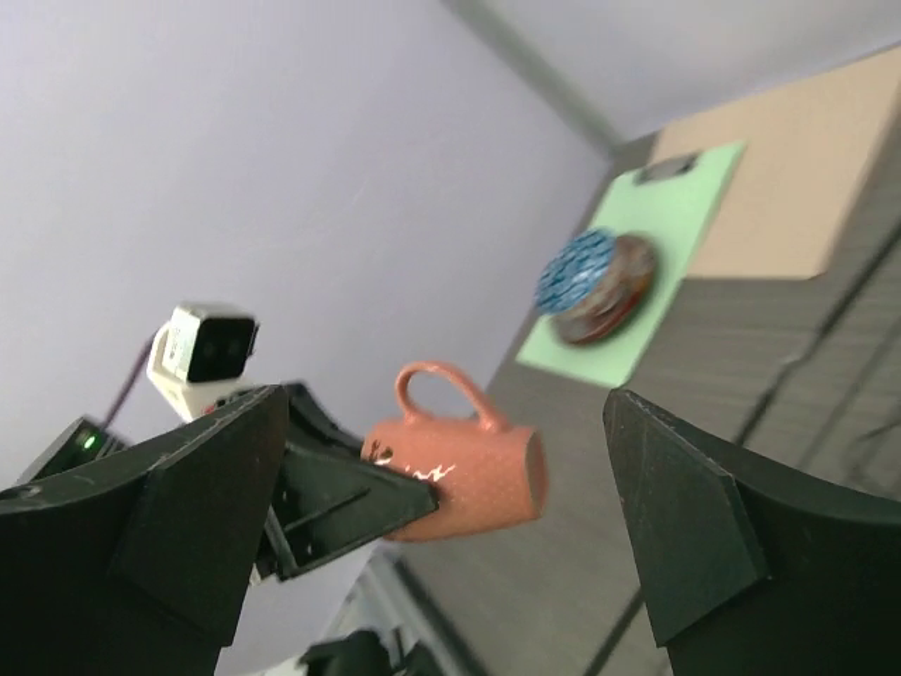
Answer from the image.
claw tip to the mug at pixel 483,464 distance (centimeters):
12.3
